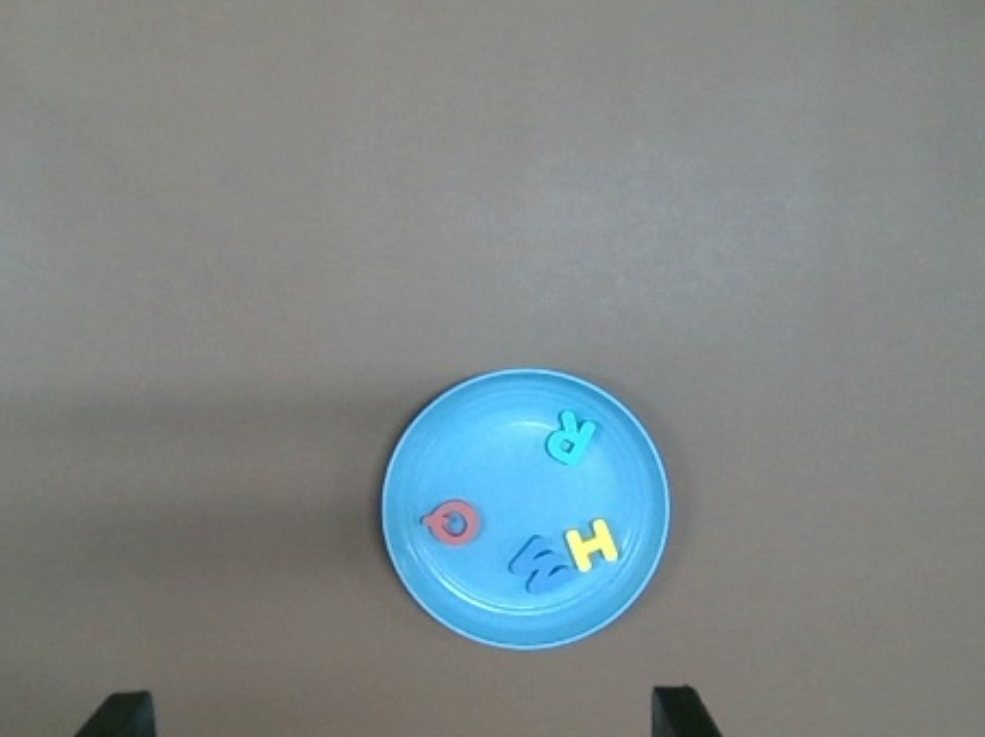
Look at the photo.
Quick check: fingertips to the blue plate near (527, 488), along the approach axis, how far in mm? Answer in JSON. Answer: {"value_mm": 429}
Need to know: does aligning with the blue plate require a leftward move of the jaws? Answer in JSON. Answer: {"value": false}
